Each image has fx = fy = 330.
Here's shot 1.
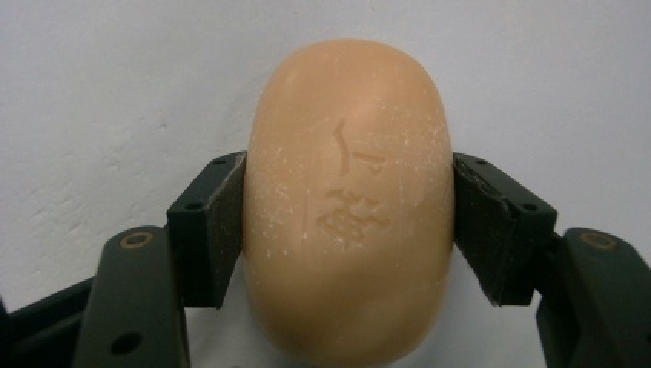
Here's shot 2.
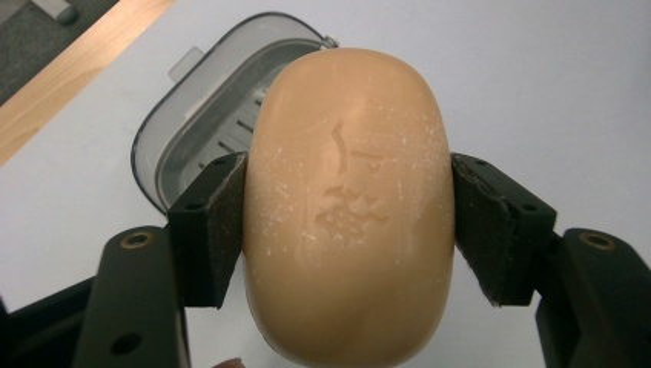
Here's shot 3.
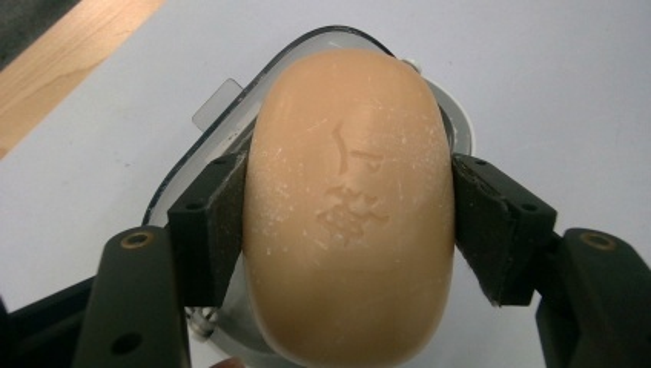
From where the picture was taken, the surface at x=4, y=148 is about 195mm away.
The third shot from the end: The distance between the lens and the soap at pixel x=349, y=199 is 75mm.
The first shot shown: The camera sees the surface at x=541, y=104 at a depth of 118mm.
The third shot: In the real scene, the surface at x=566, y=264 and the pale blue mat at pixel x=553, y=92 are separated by 157mm, point to point.
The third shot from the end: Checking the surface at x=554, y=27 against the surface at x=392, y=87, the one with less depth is the surface at x=392, y=87.
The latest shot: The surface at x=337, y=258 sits 74mm from the camera.
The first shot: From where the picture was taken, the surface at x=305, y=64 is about 88mm away.
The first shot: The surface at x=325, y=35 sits 119mm from the camera.
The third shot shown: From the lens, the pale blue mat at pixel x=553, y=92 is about 183mm away.
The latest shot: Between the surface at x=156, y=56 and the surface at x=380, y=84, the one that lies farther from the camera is the surface at x=156, y=56.
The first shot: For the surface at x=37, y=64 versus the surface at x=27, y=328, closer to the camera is the surface at x=27, y=328.
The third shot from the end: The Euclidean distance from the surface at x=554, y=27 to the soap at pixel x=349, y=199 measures 112mm.
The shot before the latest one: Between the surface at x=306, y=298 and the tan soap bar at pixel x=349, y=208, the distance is 22mm.
